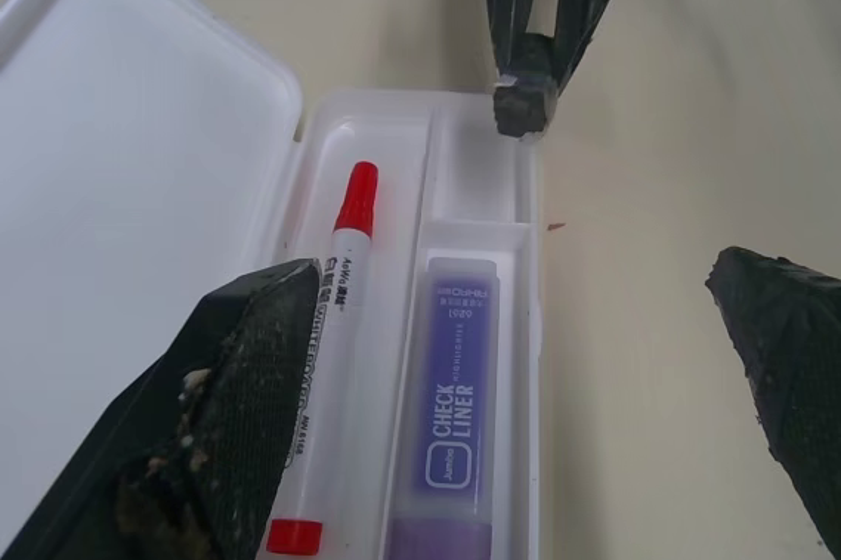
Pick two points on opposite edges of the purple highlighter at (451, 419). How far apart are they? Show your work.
Actual size: about 2.6 cm
Edges: (403, 417), (493, 422)
Size in pixels = sqrt((493 - 403)^2 + (422 - 417)^2) = 90 px
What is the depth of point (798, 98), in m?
0.252
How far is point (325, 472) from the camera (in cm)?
16.1
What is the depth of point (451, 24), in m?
0.283
